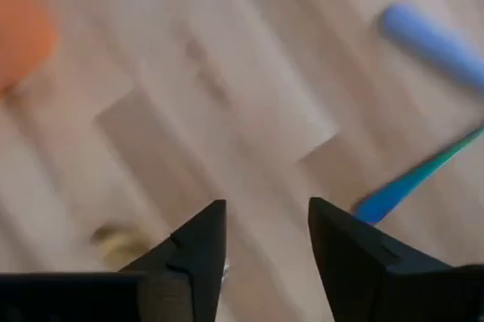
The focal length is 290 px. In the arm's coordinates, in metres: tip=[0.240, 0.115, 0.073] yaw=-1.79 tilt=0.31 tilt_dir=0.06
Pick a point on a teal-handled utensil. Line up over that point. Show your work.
Teal-handled utensil: at (406, 26)
Where the gripper would land: (268, 182)
Offset right in the picture ≈ 0.085 m
Offset up in the picture ≈ 0.100 m
Picture right, in the arm's axes = (cos(yaw), sin(yaw)) = (cos(-1.79), sin(-1.79)) = (-0.217, -0.976)
Picture up, in the arm's axes = (-sin(yaw), cos(yaw)) = (0.976, -0.217)
Move = offset right × picture right + offset up × picture up = 0.085 × (-0.217, -0.976) + 0.100 × (0.976, -0.217) = (0.079, -0.105) m
Target = tip + move = (0.240, 0.115) + (0.079, -0.105) = (0.319, 0.010) m
Length of the move = √(0.079² + (-0.105)²) = 0.131 m
Lined up already (within 0.02 m)? 0.131 ≥ 0.02, so no
